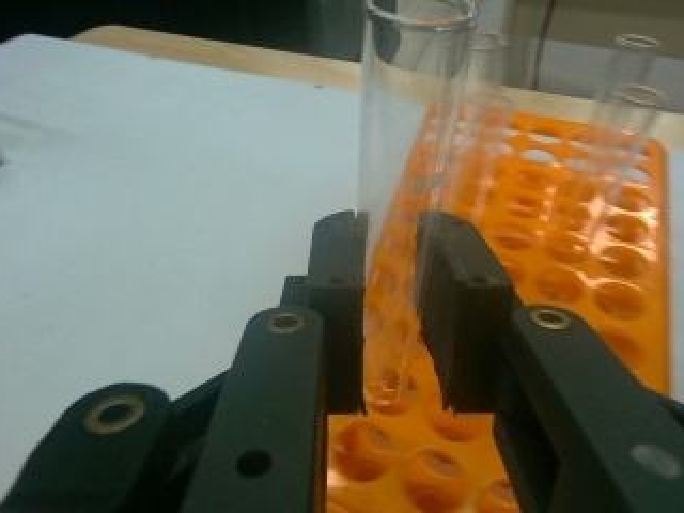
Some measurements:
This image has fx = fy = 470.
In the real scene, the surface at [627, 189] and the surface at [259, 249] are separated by 19.7 centimeters, point to point.
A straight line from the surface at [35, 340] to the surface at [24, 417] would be 4.4 centimeters long.
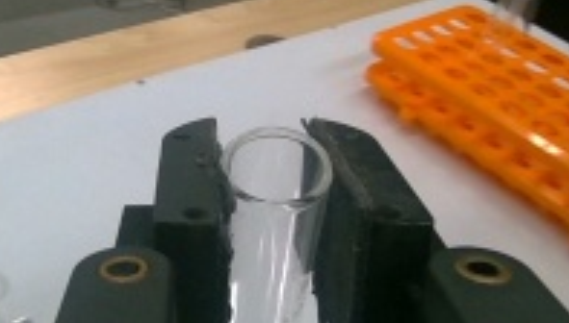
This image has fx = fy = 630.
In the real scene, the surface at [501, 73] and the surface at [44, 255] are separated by 32.4 centimeters, point to point.
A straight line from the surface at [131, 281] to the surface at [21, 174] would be 31.4 centimeters long.
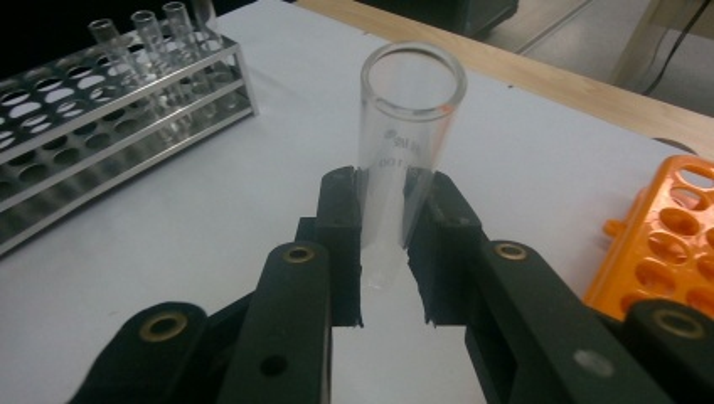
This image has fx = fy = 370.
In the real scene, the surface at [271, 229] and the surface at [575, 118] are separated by 29.1 centimeters, point to point.
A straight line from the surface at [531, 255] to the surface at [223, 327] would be 6.1 centimeters long.
